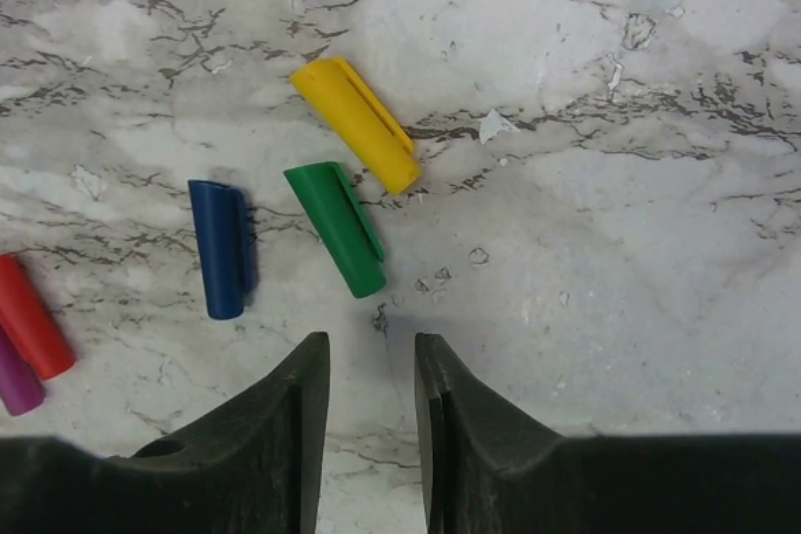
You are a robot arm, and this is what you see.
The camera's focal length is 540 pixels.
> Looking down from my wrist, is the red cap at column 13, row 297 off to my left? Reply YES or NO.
YES
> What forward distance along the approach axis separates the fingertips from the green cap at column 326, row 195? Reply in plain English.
The gripper's remaining advance to be level with the green cap at column 326, row 195 is 3.1 cm.
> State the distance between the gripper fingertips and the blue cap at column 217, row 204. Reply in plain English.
The blue cap at column 217, row 204 is located 5.9 cm from the end effector's fingertips.
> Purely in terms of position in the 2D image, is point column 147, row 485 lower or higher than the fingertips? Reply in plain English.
Point column 147, row 485 is lower in the 2D image.
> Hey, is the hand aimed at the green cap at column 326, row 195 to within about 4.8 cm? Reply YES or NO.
YES
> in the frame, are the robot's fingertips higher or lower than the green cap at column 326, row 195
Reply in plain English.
The robot's fingertips are lower in the frame.
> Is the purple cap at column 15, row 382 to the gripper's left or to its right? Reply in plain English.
To reach the purple cap at column 15, row 382, the hand has to go left.
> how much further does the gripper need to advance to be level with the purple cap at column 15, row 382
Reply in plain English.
Along the gripper's pointing direction, the purple cap at column 15, row 382 lies ahead of the fingertips by 0.7 cm.
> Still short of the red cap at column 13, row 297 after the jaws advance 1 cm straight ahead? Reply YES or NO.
YES
